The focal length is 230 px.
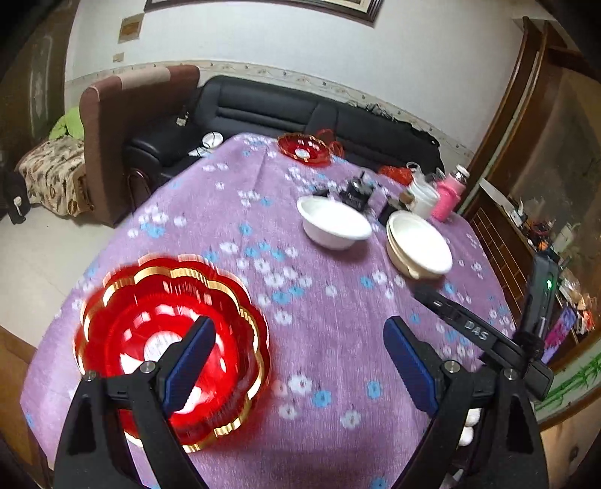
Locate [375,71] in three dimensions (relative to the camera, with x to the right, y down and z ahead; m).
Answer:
(0.546, -1.309, 1.218)

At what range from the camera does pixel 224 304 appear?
0.202m

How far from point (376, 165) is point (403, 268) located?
1231mm

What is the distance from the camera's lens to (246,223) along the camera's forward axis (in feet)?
1.249

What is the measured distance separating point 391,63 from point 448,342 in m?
1.779

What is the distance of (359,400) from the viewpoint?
227 millimetres

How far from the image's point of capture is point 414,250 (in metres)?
0.445

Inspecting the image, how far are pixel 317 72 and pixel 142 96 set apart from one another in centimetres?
118.3

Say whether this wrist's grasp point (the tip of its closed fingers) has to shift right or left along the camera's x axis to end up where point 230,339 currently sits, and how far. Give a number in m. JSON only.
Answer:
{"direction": "left", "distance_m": 0.063}

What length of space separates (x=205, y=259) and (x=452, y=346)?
1.406ft

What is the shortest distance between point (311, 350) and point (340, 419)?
0.307 ft

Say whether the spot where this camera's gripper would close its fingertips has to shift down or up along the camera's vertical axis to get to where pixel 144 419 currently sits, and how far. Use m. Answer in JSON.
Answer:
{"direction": "down", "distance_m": 0.016}

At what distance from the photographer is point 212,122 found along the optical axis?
1292 mm

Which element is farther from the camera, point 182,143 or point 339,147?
point 182,143

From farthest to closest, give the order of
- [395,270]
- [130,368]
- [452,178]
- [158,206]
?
[452,178] → [395,270] → [158,206] → [130,368]

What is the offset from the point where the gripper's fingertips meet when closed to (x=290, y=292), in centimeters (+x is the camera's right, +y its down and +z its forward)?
(-1.3, 1.9, 18.3)

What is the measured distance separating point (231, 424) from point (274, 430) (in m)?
0.083

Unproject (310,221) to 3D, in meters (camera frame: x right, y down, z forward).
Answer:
(0.015, -0.048, 0.347)

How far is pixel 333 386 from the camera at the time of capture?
23.5 cm

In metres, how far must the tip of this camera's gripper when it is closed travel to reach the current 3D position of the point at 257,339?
0.071

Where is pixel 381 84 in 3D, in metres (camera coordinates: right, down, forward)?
(0.595, -1.232, 1.283)

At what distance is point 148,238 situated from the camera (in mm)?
288

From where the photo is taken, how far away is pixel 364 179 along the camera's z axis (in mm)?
500

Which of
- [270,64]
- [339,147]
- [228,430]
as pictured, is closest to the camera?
[228,430]

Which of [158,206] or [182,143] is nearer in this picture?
[158,206]

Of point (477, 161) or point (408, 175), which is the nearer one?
point (408, 175)

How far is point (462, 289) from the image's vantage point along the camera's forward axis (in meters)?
0.433
